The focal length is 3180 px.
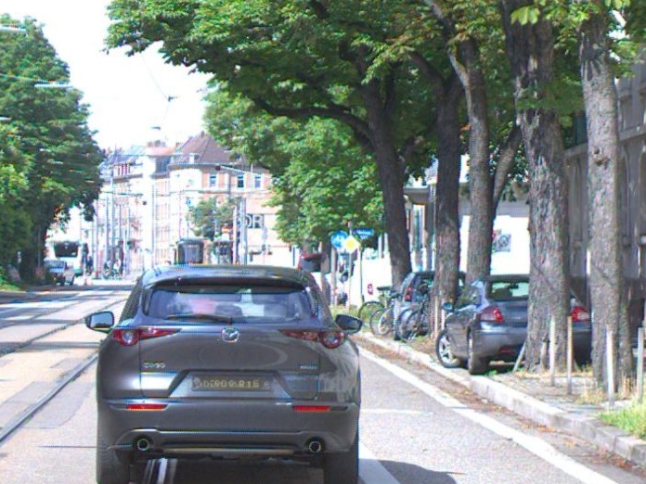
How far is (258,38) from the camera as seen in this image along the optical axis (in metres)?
70.8

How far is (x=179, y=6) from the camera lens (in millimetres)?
70702

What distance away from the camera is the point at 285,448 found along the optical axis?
20.5 metres

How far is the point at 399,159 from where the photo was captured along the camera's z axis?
77.1m

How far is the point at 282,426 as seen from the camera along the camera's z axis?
20.5m

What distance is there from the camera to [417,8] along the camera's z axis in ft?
190

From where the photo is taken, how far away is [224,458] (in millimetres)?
20735

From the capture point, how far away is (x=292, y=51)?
2842 inches

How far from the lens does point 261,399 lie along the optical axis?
20.2m
